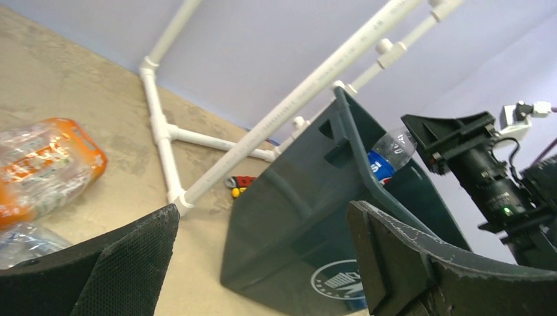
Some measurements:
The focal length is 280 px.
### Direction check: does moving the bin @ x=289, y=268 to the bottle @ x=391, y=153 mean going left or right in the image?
Right.

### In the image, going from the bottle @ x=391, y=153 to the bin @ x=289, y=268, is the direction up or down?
Down.

